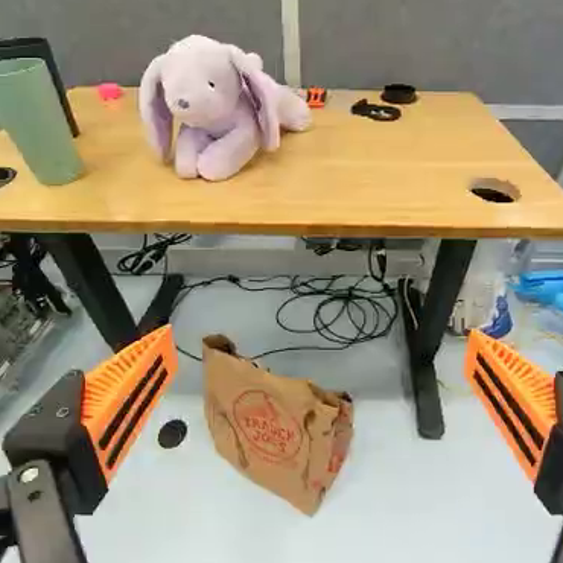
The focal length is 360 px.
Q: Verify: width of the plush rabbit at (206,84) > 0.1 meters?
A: Yes
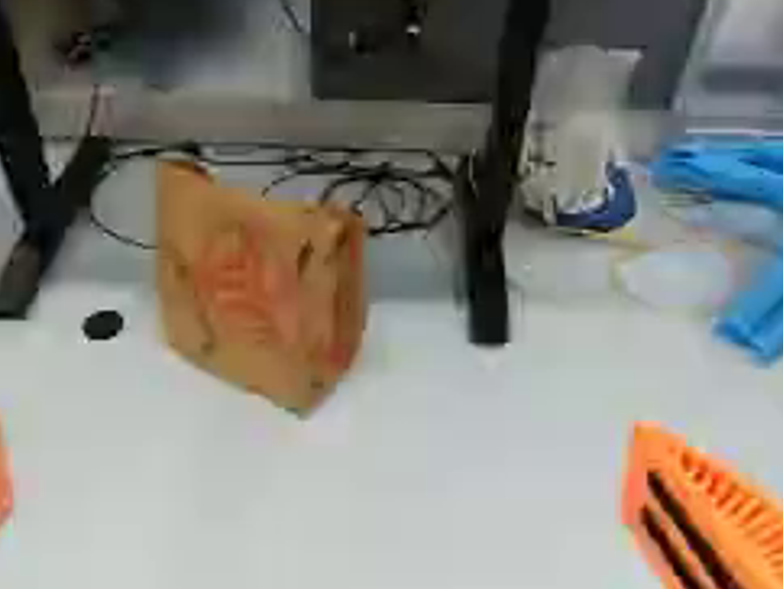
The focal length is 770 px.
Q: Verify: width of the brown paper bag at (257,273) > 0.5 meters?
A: No
